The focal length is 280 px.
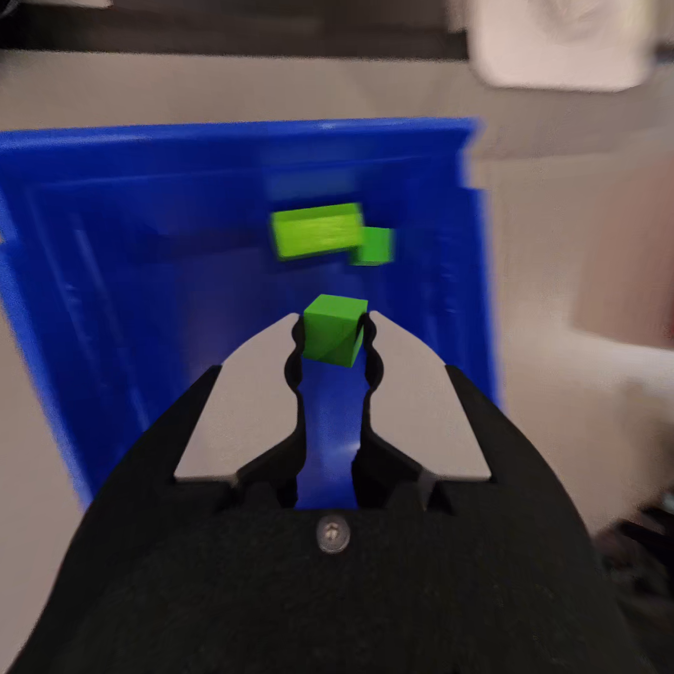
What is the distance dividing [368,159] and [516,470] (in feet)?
0.52

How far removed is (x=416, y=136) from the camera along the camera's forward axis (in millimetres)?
143

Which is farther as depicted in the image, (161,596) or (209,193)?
(209,193)

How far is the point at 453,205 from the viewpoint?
0.549ft

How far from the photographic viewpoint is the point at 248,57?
20.0 centimetres

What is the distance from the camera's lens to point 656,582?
454 mm

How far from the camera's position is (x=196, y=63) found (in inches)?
7.55

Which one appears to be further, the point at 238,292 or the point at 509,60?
the point at 509,60

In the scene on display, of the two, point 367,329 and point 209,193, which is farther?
point 209,193

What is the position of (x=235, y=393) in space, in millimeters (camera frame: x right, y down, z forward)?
(-30, 16, 83)

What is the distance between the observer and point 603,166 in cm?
31.7

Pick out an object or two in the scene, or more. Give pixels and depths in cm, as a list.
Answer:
- long green block [315, 235]: 19.7 cm
- small green cube [334, 330]: 12.4 cm
- blue bin [109, 255]: 16.2 cm

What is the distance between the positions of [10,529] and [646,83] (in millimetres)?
716

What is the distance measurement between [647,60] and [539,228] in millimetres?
237

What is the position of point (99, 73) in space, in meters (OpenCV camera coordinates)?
(-0.149, -0.165, 0.177)

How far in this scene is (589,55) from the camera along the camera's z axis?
0.29m

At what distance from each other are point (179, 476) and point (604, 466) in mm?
530

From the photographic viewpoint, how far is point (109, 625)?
4.0 cm
